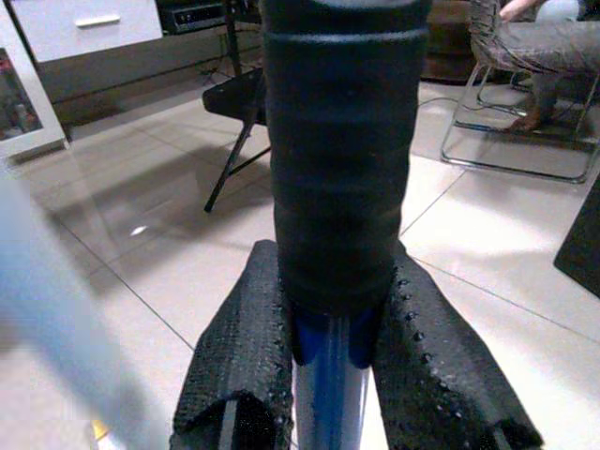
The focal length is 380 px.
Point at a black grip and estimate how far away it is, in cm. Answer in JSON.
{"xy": [352, 124], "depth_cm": 5.4}
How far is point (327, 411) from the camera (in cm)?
8.9
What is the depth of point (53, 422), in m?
0.65
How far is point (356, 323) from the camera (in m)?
0.07
